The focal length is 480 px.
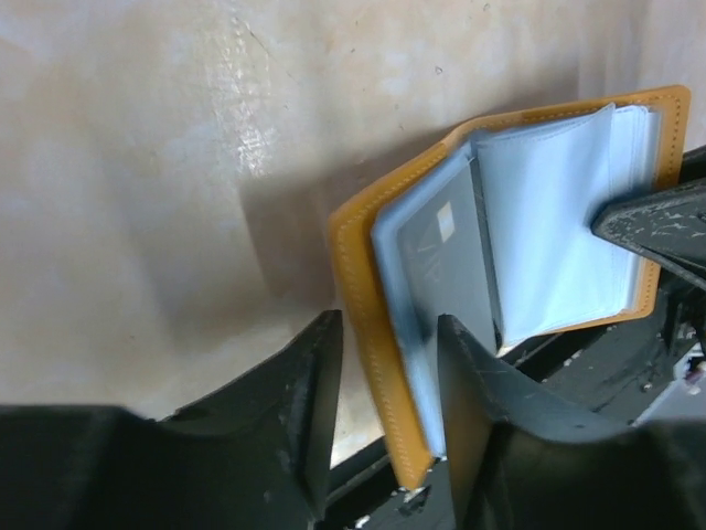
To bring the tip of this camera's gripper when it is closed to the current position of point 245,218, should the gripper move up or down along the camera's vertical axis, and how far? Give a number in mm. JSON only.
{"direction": "up", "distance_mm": 32}

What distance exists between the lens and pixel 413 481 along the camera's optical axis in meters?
0.16

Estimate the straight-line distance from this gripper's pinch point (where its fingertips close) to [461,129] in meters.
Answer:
0.07

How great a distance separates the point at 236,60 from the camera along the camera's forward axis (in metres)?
0.12

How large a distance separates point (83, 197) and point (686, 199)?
185 mm

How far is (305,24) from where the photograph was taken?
124 millimetres

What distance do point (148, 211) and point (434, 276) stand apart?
82 millimetres

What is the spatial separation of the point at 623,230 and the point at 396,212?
0.10 m

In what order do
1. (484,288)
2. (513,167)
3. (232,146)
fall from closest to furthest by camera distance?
(232,146) → (513,167) → (484,288)

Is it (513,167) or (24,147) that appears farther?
(513,167)

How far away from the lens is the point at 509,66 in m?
0.17

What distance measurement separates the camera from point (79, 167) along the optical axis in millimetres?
106

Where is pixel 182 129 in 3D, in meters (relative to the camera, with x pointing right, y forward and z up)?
(-0.040, 0.115, 0.032)

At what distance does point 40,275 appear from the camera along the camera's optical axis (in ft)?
0.35

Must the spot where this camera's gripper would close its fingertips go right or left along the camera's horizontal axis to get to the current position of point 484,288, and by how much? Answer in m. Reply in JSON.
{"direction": "right", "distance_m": 0.042}

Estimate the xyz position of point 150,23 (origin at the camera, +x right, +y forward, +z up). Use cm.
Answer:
(-4.3, 10.5, 5.2)

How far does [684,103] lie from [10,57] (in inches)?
7.61

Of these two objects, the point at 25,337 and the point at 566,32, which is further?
the point at 566,32

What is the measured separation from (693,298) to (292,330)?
332 mm

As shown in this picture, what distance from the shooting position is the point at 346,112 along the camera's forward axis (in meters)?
0.14

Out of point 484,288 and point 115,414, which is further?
point 484,288

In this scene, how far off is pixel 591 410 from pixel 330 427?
9.88 inches

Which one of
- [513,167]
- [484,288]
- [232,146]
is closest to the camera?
[232,146]

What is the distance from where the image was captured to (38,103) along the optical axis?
9.8cm

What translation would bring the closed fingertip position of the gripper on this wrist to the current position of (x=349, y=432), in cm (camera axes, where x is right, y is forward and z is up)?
(-1.2, 3.2, -4.4)

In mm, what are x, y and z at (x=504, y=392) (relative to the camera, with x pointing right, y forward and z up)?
(27, 83, -23)

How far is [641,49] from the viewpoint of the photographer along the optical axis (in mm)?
216
